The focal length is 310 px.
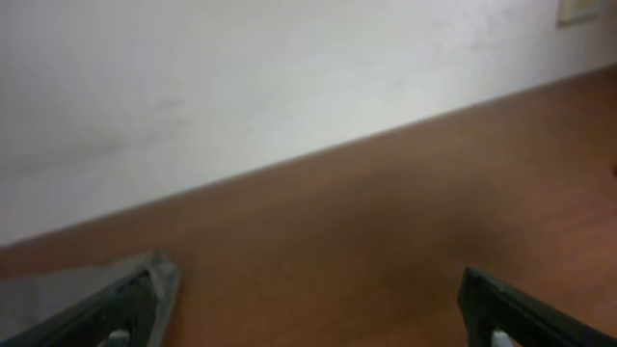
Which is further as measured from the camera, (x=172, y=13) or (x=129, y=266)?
(x=172, y=13)

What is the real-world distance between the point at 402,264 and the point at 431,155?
271 mm

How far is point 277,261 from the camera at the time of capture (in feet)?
1.272

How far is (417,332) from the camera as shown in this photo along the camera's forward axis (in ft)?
0.901

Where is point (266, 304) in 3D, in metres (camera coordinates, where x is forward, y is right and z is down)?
(0.333, -0.046, 0.139)

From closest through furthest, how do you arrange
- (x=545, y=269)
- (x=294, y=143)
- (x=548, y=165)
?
(x=545, y=269) → (x=548, y=165) → (x=294, y=143)

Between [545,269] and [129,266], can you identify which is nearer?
[545,269]

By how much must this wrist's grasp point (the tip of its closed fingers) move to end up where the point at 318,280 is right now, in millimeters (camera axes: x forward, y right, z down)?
(255, 11, 85)

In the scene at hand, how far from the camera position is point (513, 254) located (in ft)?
1.082

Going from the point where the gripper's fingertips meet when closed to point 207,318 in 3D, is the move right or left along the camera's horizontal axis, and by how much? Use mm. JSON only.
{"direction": "left", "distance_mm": 107}

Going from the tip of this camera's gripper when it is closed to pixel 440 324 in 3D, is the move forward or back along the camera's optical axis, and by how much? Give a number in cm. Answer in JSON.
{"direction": "forward", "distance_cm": 18.2}

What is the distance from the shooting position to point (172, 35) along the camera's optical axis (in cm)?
50.1

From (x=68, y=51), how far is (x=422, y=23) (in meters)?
0.618

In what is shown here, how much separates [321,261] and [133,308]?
0.305 meters

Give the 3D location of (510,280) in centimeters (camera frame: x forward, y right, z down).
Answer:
(30.3, 19.7, 10.4)

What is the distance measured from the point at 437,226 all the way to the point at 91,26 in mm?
572

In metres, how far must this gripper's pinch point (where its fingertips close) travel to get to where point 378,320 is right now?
0.232

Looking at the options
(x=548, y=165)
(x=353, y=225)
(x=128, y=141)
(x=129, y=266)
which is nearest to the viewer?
(x=129, y=266)

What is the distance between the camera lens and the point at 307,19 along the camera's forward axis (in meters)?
0.551

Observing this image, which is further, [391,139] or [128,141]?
[391,139]

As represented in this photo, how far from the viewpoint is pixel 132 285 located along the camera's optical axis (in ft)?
0.273

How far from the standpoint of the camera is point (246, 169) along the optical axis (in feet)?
2.088

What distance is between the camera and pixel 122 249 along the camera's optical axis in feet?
1.556

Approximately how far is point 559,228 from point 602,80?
24.07 inches

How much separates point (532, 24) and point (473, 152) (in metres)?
0.398

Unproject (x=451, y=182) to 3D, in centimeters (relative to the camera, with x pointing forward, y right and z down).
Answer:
(46.9, 21.4, 1.3)

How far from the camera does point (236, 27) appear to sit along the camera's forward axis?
0.523 metres
